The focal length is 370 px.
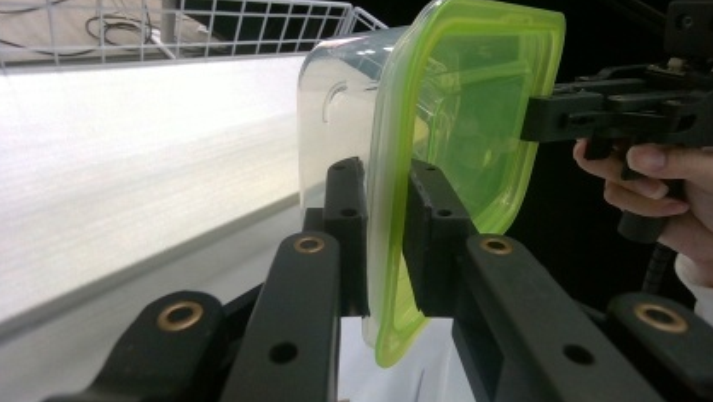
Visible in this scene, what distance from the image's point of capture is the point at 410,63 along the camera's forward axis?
94 millimetres

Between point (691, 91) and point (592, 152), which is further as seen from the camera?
point (592, 152)

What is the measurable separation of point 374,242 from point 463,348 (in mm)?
35

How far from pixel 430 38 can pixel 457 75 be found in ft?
0.303

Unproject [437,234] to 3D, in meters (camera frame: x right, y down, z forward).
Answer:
(0.018, 0.007, 0.083)

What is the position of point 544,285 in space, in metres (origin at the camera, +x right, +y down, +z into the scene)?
(0.035, 0.015, 0.068)

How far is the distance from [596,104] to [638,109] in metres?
0.019

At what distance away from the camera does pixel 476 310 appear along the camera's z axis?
77 millimetres

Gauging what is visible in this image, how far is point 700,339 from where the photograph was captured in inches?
2.23

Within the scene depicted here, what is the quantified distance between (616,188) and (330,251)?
248mm

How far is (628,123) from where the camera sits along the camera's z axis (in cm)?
18.3

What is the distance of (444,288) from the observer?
88 mm

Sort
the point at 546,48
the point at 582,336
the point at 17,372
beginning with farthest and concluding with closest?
the point at 17,372, the point at 546,48, the point at 582,336

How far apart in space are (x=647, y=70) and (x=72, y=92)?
1.159 feet

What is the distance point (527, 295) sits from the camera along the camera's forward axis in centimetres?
6.5

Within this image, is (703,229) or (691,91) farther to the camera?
(703,229)

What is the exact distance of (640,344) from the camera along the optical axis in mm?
57

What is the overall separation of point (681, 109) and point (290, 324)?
0.684 feet

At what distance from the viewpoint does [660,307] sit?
64 millimetres

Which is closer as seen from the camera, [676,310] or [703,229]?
[676,310]

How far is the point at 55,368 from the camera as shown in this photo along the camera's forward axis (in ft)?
0.875

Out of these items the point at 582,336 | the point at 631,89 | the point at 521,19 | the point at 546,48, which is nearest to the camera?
the point at 582,336

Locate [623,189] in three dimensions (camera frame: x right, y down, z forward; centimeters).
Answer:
(17.6, -0.7, 24.2)
